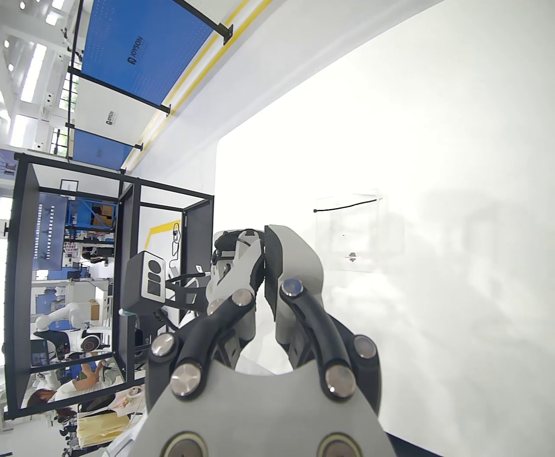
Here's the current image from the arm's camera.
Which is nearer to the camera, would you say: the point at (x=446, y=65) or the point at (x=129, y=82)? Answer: point at (x=446, y=65)
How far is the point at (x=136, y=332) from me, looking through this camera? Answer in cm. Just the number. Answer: 154.8
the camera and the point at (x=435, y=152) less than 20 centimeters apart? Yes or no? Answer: no
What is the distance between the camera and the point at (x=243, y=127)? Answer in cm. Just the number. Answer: 57.6
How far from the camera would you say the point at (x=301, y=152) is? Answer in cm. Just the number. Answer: 42.0
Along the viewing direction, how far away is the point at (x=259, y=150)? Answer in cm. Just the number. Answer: 51.4
